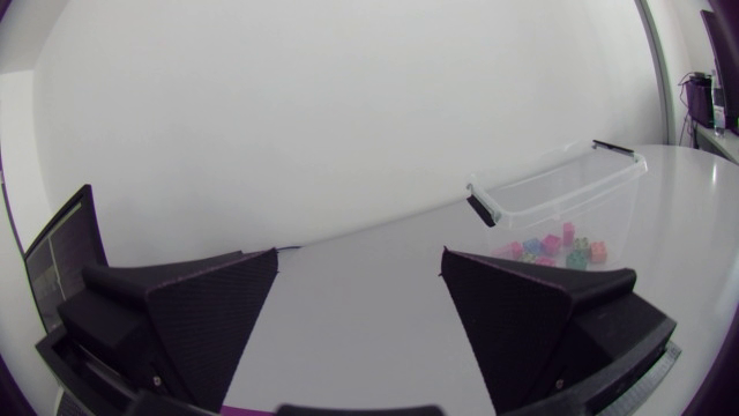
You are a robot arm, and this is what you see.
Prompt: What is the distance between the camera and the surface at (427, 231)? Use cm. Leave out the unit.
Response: 63.5

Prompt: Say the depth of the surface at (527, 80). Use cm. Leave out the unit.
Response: 63.5

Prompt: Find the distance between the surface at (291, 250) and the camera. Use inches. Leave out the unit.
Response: 31.5

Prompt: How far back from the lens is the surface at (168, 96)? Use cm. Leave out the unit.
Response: 69.0

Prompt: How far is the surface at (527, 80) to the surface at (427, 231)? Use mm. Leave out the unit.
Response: 560

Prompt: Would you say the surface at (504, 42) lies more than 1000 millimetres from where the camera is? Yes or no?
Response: No.

